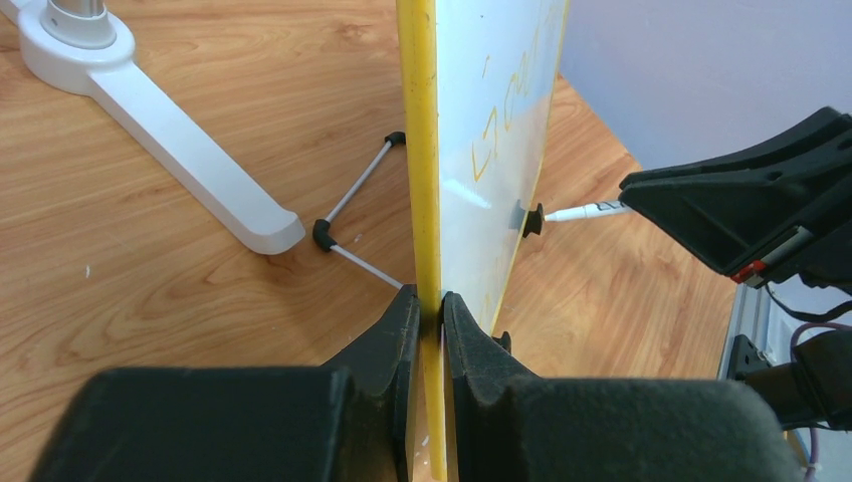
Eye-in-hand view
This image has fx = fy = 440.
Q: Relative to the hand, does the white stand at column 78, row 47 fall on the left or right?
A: left
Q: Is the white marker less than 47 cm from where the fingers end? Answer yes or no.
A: yes
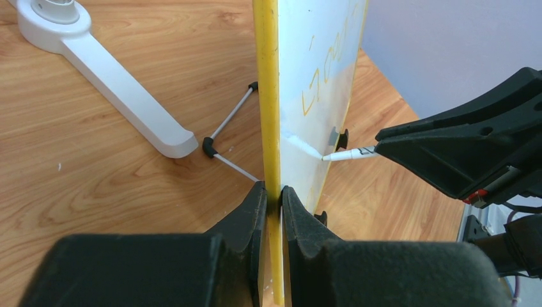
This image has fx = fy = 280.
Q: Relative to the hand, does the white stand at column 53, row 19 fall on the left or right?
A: left
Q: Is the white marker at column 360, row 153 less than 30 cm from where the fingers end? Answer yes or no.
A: yes
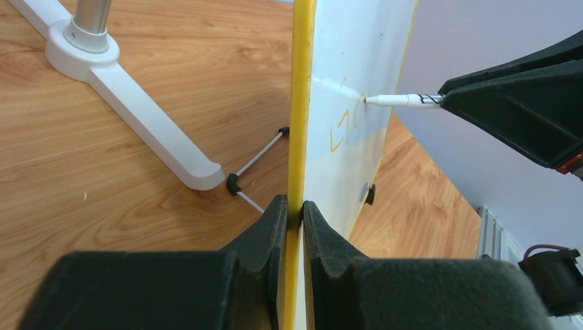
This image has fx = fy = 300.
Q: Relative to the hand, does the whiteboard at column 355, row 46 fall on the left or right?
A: right
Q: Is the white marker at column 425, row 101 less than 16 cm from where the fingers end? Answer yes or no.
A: yes
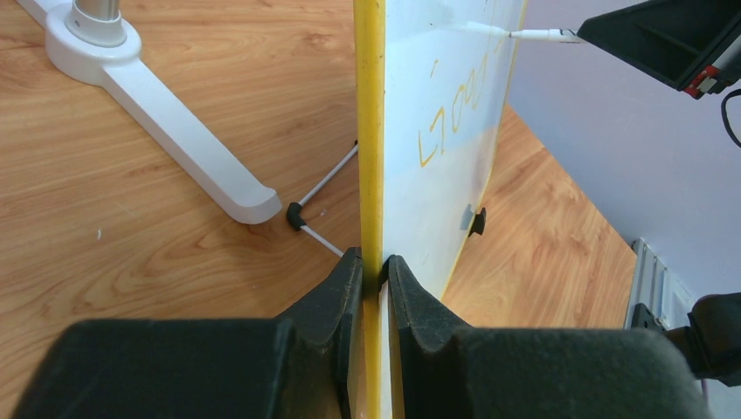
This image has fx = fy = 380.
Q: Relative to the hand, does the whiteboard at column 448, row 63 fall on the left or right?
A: right
